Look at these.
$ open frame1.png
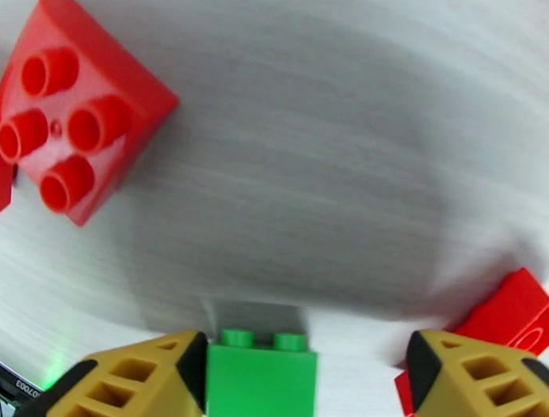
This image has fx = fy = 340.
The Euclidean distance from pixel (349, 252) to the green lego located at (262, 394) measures 0.045 m.
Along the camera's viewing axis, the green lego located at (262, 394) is 0.077 m out.
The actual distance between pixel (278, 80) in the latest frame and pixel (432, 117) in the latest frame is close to 0.036 m.
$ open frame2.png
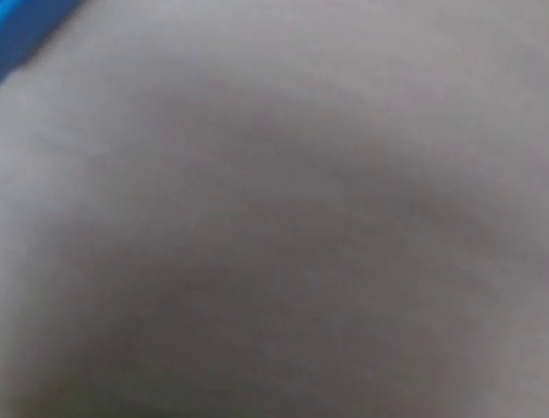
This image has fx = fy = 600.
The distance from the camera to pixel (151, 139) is 0.069 m.
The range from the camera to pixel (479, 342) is 0.080 m.
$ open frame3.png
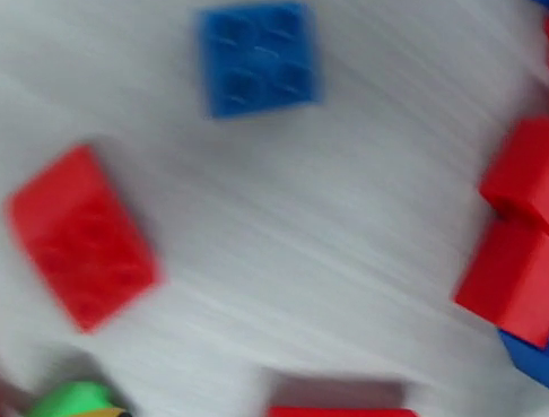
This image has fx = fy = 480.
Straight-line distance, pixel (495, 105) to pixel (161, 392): 0.170 m.
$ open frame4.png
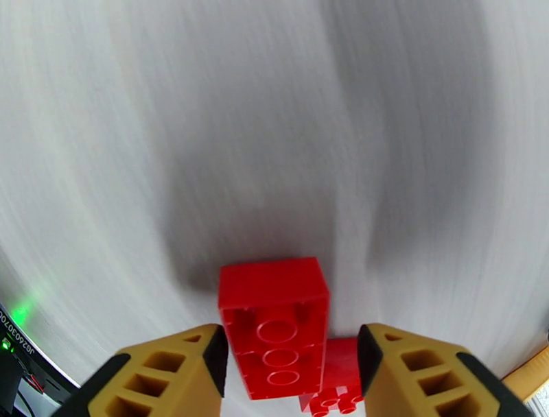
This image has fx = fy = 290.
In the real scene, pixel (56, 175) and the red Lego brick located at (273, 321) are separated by 0.087 m, point to point.
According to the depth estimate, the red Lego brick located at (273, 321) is 0.082 m from the camera.
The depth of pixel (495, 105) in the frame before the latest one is 0.176 m.
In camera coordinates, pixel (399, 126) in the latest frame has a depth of 0.083 m.
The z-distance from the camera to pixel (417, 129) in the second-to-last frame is 0.168 m.
